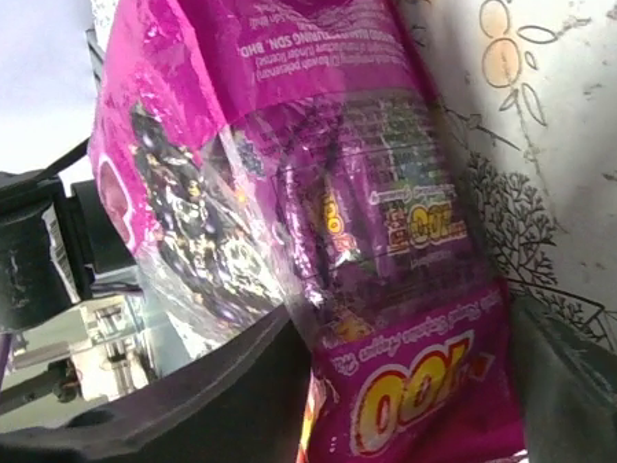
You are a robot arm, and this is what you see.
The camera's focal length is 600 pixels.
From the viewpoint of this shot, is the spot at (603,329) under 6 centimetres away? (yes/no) No
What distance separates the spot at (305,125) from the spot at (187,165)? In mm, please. 37 millimetres
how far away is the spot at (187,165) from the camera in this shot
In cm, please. 15.0 centimetres
